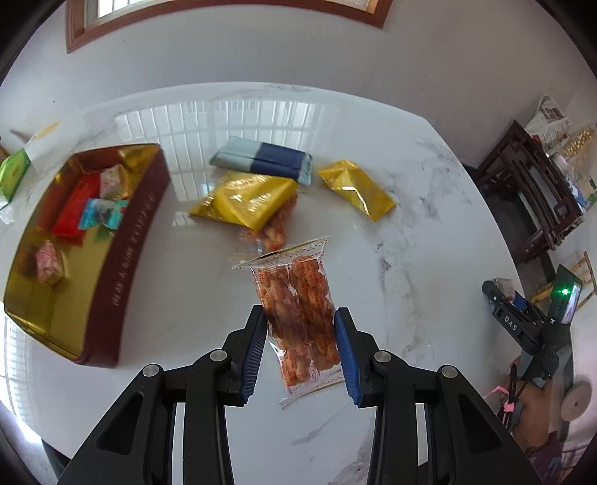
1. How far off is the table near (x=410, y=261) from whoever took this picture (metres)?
0.243
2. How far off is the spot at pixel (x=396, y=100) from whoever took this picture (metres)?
1.001
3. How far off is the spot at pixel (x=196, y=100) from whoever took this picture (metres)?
0.348
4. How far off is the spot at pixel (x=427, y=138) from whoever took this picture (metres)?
0.438
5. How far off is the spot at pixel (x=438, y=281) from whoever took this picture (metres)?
0.238
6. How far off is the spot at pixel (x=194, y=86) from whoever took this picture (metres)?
0.382
